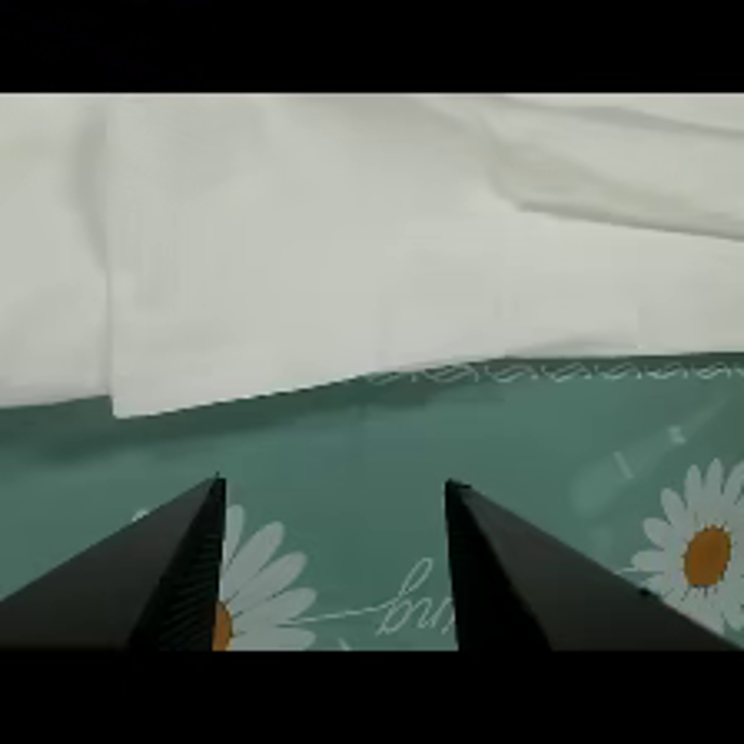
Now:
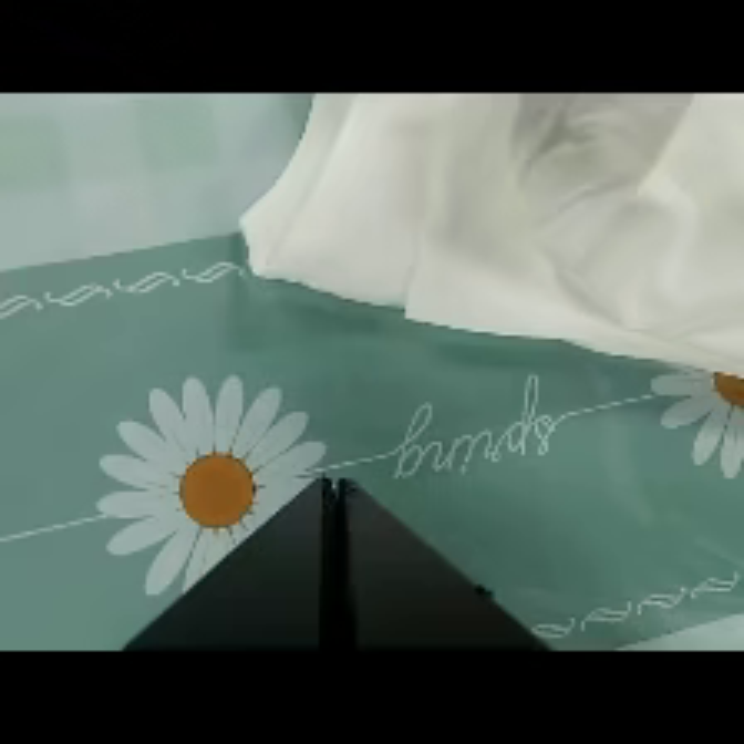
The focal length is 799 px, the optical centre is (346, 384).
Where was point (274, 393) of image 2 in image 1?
[276, 532]
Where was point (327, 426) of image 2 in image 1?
[323, 574]
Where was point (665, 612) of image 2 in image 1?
out of view
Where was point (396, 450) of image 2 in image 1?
[387, 606]
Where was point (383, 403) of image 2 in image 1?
[387, 555]
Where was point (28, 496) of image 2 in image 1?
out of view
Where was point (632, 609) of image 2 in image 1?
out of view
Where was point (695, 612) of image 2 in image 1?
out of view
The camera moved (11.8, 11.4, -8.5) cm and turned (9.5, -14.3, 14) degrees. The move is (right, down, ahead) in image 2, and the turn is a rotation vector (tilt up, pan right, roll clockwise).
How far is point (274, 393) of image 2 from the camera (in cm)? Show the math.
Same point in image 1: (276, 532)
Lens distortion: small
With the camera's turn undone = (276, 532) rotated by (-9.5, 14.3, -14) degrees = (534, 666)
Disparity in y = 666 - 393 = 273 px
Pixels from centre = 666 - 384 = 282 px
Depth = (focal length · move down - pixels from centre · move ahead) / disparity = (799 · 11.4 - 282 · (-8.5)) / 273 = (9108.6 - (-2397)) / 273 = 11505.6 / 273 = 42.1 cm
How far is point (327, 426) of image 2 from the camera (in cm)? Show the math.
Same point in image 1: (323, 574)
Lens distortion: small
With the camera's turn undone = (323, 574) rotated by (-9.5, 14.3, -14) degrees = (597, 704)
Disparity in y = 704 - 426 = 278 px
Pixels from centre = 704 - 384 = 320 px
Depth = (focal length · move down - pixels from centre · move ahead) / disparity = (799 · 11.4 - 320 · (-8.5)) / 278 = (9108.6 - (-2720)) / 278 = 11828.6 / 278 = 42.5 cm
